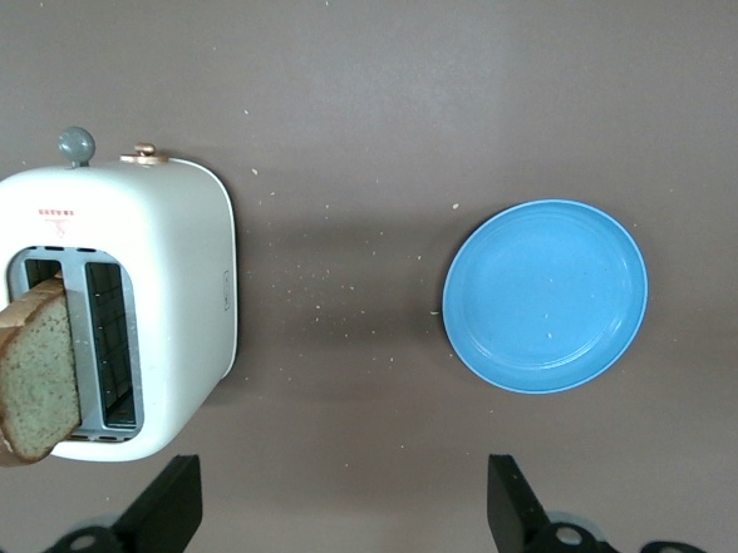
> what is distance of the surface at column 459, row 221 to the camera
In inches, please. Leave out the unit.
18.8
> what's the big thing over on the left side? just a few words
a white toaster
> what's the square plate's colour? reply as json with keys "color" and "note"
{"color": "blue", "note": "the plate is round, not square"}
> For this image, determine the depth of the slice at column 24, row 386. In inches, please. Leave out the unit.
12.1
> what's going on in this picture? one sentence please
a white toaster with a slice of bread sticking out of it sits to the left of an empty blue plate on a crumb-strewn grey-brown surface, with two black gripper fingers at the bottom edge.
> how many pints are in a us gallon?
there are 8 pints in a us gallon.
